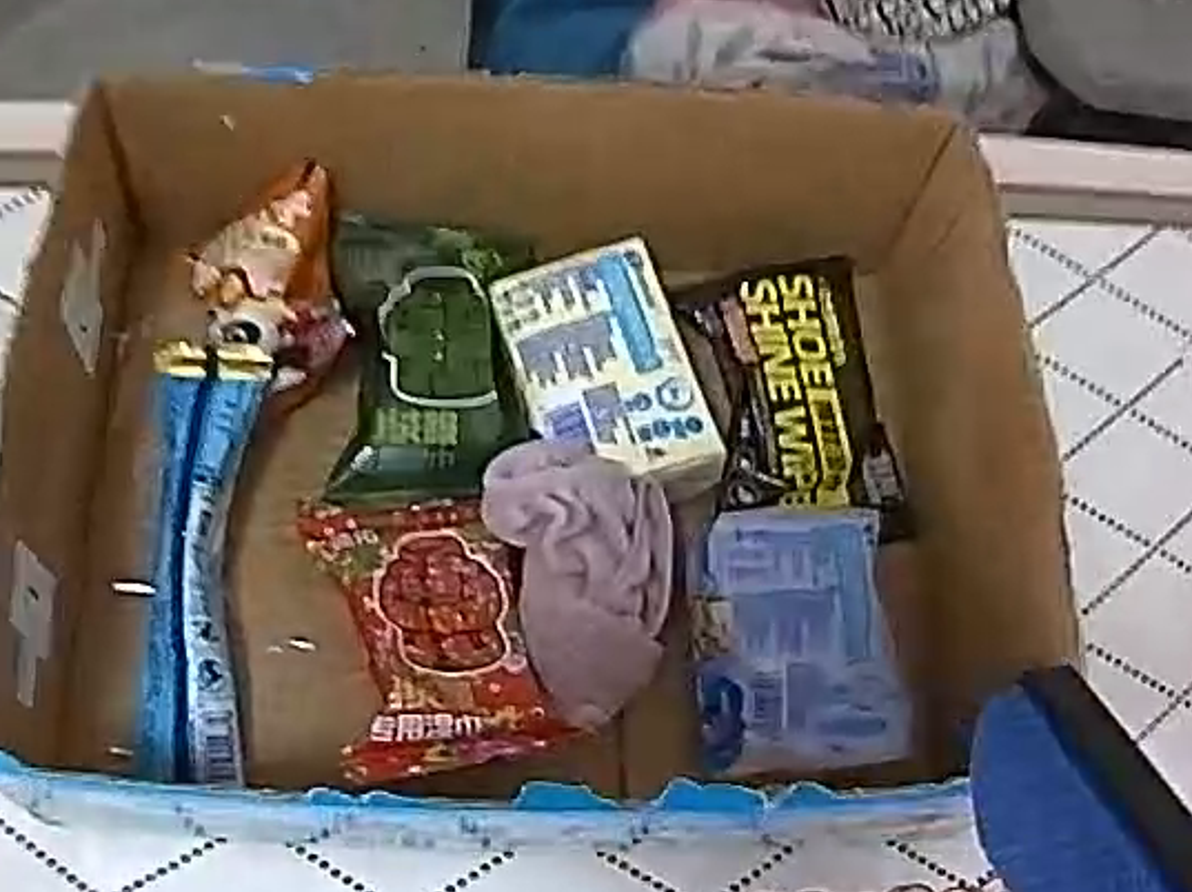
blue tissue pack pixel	(800, 642)
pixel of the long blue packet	(194, 553)
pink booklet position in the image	not in this picture
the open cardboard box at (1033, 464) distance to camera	40 cm
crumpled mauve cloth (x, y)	(589, 575)
